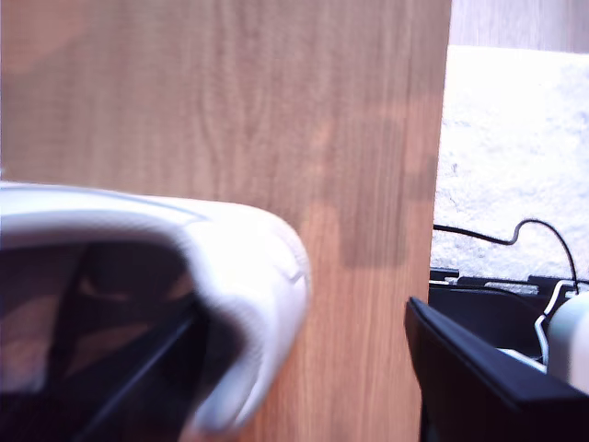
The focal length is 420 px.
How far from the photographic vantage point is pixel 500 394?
0.082 meters

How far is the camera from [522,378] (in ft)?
0.276

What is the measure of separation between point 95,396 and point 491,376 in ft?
0.252

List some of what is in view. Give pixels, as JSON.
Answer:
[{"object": "wooden table", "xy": [277, 110]}]

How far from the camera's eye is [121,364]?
0.090 meters

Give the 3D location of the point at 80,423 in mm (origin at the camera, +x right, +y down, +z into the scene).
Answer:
(-36, 33, 69)

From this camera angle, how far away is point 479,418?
0.293 ft

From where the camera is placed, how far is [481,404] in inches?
3.47

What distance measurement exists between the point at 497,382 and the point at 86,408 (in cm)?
7.6

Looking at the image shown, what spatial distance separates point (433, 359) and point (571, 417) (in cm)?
4.8

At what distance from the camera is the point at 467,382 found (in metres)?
0.093

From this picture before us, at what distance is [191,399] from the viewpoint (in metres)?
0.115

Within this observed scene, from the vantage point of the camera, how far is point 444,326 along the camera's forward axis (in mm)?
109

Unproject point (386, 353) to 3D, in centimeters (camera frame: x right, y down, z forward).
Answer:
(4.1, 6.2, 19.8)
